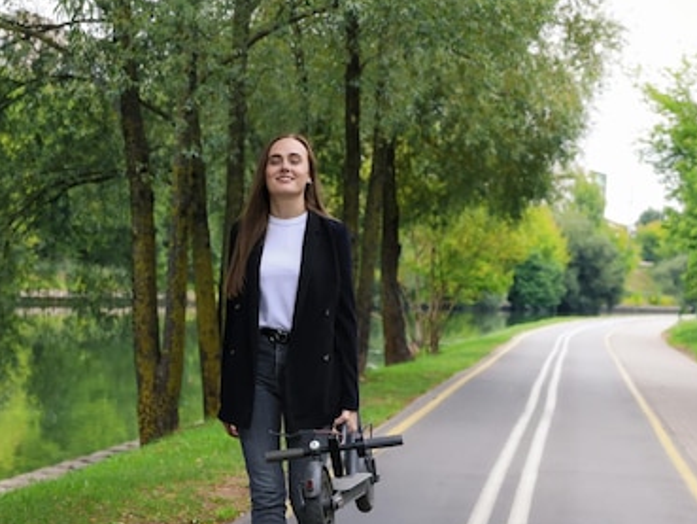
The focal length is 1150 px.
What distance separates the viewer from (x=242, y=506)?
28.9ft

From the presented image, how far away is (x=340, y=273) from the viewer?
5.07 m

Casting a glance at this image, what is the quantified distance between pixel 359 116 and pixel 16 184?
19.7 ft

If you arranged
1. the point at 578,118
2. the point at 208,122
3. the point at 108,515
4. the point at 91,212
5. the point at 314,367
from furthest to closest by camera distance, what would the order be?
1. the point at 578,118
2. the point at 91,212
3. the point at 208,122
4. the point at 108,515
5. the point at 314,367

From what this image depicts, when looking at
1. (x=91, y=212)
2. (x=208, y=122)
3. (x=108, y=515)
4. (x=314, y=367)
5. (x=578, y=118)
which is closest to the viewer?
(x=314, y=367)

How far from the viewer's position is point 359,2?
13.0m

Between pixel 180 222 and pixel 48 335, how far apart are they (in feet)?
25.9

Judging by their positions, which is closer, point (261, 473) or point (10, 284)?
point (261, 473)

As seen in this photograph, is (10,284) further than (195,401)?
No

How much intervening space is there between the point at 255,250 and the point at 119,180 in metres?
13.9

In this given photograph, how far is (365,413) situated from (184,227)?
3.51 metres

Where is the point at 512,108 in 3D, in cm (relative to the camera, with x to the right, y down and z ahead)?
(294, -274, 2096)

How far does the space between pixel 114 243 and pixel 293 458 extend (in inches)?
678

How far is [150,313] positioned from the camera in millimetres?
15795

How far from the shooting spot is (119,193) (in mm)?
19330

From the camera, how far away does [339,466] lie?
522cm

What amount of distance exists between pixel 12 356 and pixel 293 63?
277 inches

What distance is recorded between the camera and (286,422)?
16.4 ft

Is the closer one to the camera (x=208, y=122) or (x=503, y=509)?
(x=503, y=509)

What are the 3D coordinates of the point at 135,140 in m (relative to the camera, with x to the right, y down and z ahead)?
(-2.82, -1.60, 15.12)

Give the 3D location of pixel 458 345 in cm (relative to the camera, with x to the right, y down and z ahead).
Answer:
(371, 283, 3925)

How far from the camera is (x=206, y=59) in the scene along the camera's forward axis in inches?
523

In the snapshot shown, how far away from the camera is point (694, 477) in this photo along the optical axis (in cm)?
1096
